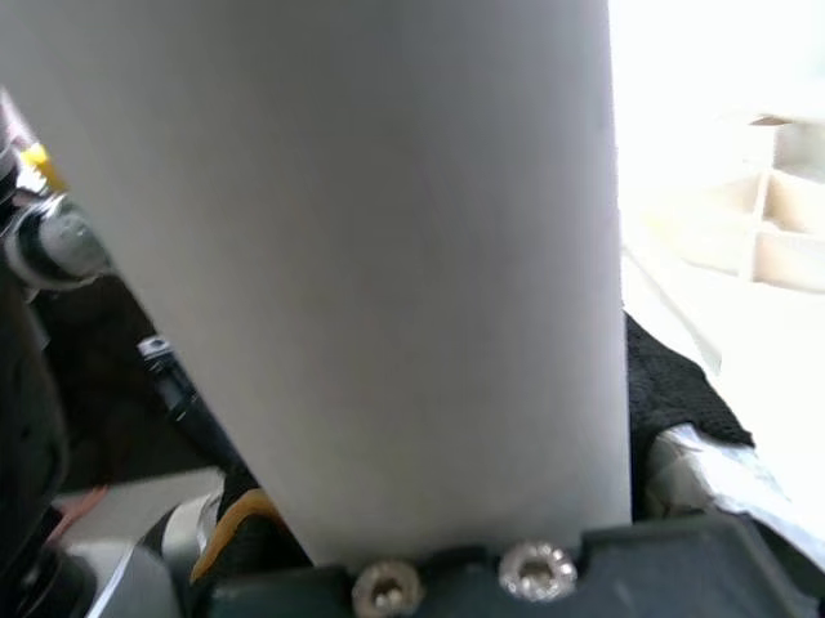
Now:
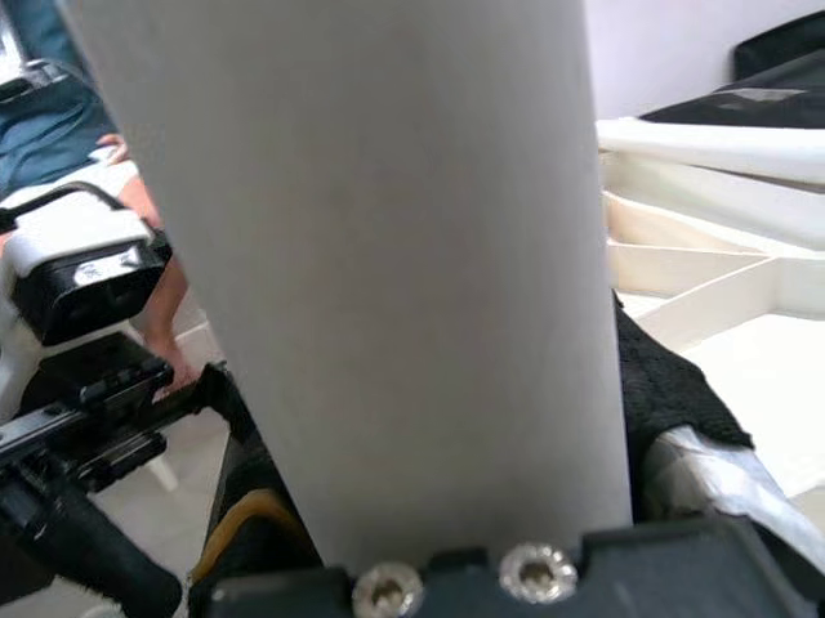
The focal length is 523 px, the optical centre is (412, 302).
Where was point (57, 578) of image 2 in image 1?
[177, 470]
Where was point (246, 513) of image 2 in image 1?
on the gripper
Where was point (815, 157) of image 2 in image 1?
out of view
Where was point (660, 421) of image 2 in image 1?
on the gripper
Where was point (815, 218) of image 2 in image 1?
out of view
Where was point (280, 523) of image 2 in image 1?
on the gripper
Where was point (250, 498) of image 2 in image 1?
on the gripper
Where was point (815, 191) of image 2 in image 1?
out of view
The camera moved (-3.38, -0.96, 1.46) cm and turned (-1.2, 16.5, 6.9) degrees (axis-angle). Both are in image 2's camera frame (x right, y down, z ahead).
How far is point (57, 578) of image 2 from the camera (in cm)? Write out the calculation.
Same point in image 1: (177, 470)
Lens distortion: small
Corrected for the turn = (177, 470) rotated by (1.2, -16.5, -6.9) degrees = (-6, 531)
Parallax in x = -6 - 57 = -63 px
Pixels from centre = -6 - 412 = -418 px
Depth = (focal length * move right - pixels from centre * move ahead) / parallax = (523 * (-3.38) - (-418) * 1.46) / (-63) = (-1767.74 - (-610.28)) / (-63) = -1157.46 / (-63) = 18.4 cm
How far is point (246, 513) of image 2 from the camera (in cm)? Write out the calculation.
Same point in image 1: it moves with the camera, so can't triangulate
Depth: about 6.5 cm
